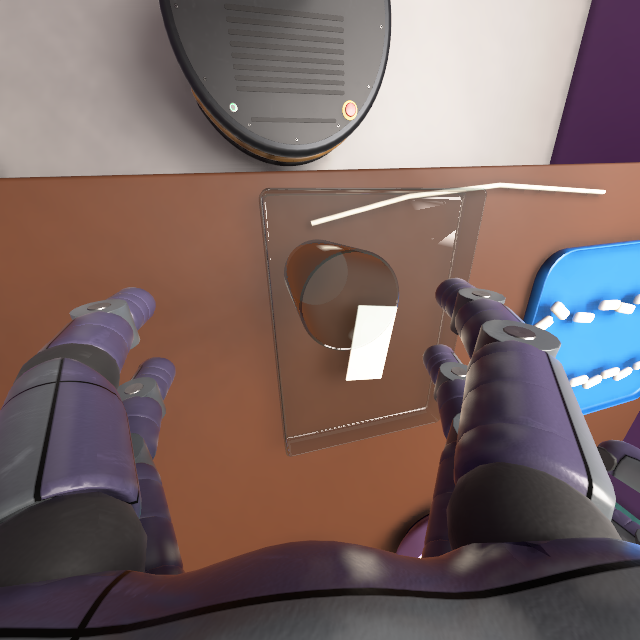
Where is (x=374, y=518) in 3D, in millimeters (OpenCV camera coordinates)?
(154, 560, 719)

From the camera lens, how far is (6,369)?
0.353 m

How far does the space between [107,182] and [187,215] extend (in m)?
0.090

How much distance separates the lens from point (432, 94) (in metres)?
1.025

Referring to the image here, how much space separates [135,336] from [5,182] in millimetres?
355

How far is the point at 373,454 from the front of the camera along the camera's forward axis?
2.019 ft

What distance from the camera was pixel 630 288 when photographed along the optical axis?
615 mm

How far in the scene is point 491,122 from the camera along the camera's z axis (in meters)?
1.125

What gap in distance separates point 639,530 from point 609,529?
0.624 feet

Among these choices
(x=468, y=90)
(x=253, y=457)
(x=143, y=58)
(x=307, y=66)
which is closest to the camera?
(x=253, y=457)

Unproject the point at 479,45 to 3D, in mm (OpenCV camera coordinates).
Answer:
(628, -1081, 1003)

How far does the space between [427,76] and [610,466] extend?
1370mm

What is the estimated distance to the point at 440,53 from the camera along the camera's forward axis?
980 millimetres

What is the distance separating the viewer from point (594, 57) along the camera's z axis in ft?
3.480

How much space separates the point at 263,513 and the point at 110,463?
70.1 centimetres

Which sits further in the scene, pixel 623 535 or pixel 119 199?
pixel 119 199

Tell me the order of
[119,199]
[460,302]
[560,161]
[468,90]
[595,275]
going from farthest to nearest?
1. [560,161]
2. [468,90]
3. [595,275]
4. [119,199]
5. [460,302]

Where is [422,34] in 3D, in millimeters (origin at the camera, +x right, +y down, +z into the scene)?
(379, -1057, 943)

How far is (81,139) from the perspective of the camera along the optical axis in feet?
2.688

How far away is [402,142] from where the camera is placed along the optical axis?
1.064 metres

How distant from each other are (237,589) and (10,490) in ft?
0.128

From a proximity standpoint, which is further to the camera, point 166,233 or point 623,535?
point 166,233

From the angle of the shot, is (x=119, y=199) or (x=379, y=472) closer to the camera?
(x=119, y=199)
